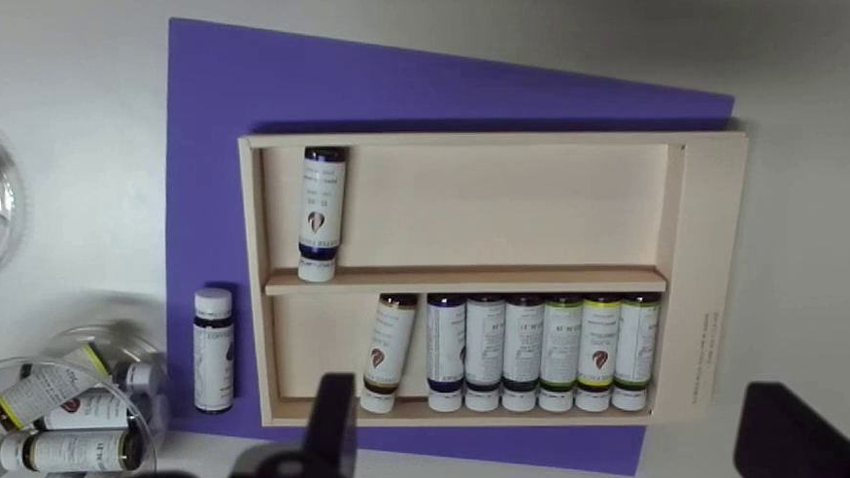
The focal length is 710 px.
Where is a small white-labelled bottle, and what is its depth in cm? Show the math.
Position in the image: (213, 300)
Edge pixels: (214, 288), (214, 414)
Span in pixels = 414 − 288 = 126 px
Physical span ≈ 8.1 cm
Depth = focal length × physical span ÷ span in pixels = 710 × 8.1 ÷ 126 = 45.6 cm
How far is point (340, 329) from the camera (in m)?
0.456
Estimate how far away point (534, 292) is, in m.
0.441
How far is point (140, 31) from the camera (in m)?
0.396
